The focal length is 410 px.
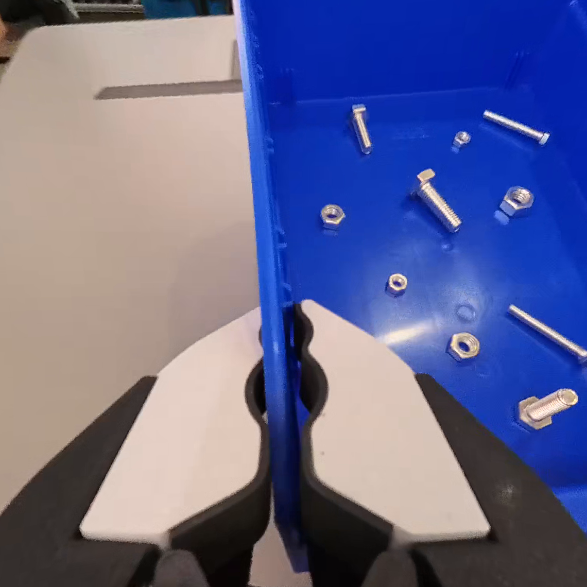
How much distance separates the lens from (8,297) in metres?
0.321

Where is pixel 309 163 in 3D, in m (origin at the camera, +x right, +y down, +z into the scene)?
(0.010, -0.079, 0.273)

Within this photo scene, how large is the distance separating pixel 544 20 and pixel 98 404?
1.213 feet

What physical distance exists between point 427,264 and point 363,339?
0.469ft

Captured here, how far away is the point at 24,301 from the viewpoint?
1.044ft

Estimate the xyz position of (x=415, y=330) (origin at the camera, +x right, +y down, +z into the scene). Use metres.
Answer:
(0.063, 0.021, 0.214)

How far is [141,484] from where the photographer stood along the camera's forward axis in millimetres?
66

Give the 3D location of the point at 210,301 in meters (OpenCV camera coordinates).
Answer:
(-0.062, 0.009, 0.312)

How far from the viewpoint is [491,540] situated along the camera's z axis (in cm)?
5.8

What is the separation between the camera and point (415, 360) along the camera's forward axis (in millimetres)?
205

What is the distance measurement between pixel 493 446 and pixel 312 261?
0.169 metres

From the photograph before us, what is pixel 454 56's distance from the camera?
28.8 centimetres

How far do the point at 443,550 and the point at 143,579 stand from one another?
4.3 cm

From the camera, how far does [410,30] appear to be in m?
0.273

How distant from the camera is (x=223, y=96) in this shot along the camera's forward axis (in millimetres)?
476

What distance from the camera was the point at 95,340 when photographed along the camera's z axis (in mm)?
295
